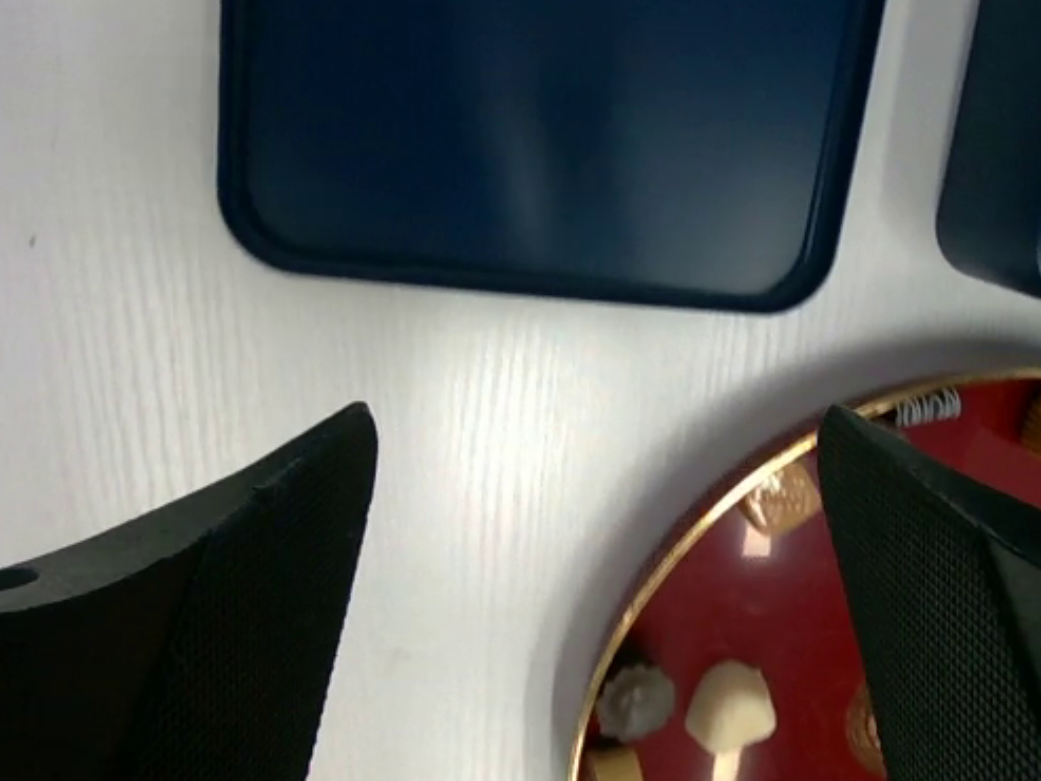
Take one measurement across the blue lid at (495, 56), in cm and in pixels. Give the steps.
True span ≈ 19.2 cm
Endpoints: (224, 50), (868, 65)
Apparent span = √((868 - 224)² + (65 - 50)²) = 644 px
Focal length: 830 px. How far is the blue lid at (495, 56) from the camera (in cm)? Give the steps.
Depth = focal length × true span / apparent span = 830 × 19.2 / 644 = 24.7 cm
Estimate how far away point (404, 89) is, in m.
0.24
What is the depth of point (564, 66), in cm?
24.7
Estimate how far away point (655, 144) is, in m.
0.26
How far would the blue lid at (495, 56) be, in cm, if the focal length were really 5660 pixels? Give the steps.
Depth = focal length × true span / apparent span = 5660 × 19.2 / 644 = 168.7 cm
